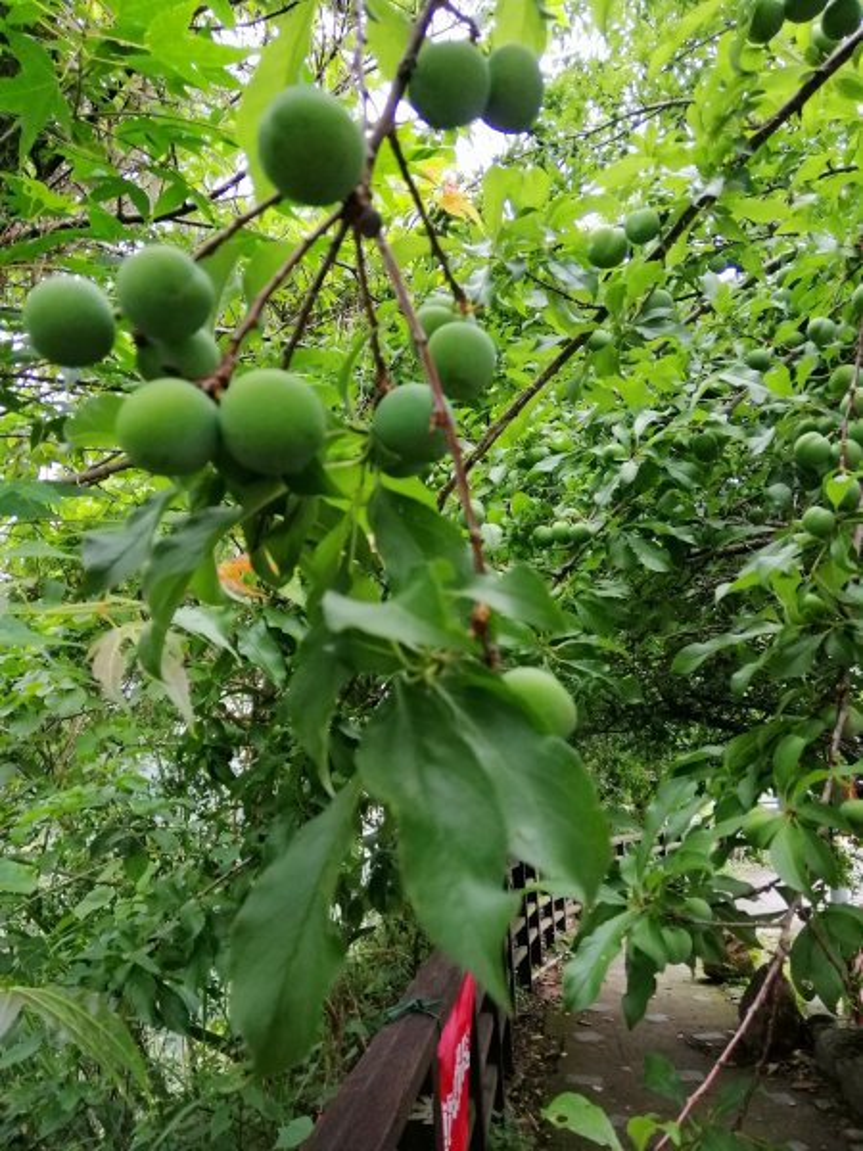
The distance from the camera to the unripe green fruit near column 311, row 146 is 0.323 m.
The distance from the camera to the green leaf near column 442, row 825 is 0.272 m.
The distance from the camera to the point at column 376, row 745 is 0.285 m.
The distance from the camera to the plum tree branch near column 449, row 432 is 0.299 m.
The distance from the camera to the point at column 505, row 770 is 0.284 m.
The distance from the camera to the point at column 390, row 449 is 0.349 m.
